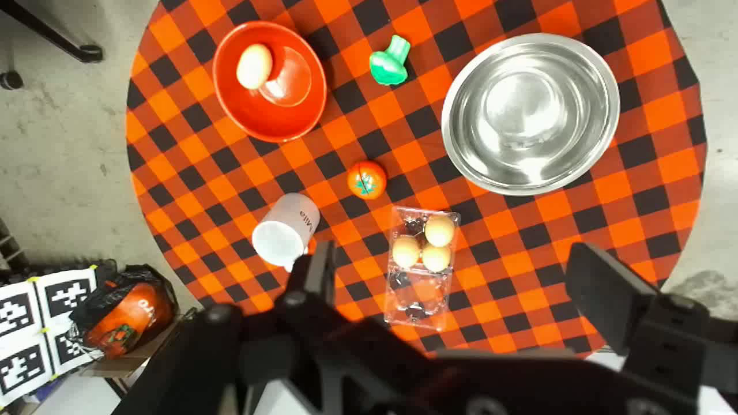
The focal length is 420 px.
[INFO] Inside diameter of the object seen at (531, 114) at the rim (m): 0.18 m
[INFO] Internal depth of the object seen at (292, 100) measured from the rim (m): 0.05 m
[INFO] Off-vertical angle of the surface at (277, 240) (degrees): 85 degrees
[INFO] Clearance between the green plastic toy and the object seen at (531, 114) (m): 0.06 m
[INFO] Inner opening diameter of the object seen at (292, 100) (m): 0.15 m
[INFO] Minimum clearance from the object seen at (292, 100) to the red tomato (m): 0.08 m
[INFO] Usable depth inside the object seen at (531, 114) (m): 0.08 m
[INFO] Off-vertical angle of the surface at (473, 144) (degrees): 26 degrees
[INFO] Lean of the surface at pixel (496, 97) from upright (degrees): 88 degrees
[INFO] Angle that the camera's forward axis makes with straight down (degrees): 31 degrees
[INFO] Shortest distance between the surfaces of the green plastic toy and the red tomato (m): 0.12 m
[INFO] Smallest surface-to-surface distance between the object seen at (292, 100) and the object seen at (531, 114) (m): 0.16 m
